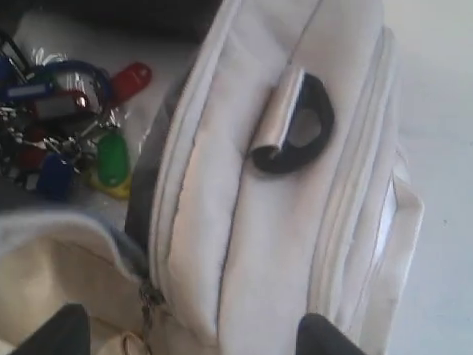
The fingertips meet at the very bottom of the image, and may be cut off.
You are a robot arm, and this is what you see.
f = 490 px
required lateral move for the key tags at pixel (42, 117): Left
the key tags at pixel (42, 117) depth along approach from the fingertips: 36.2 cm
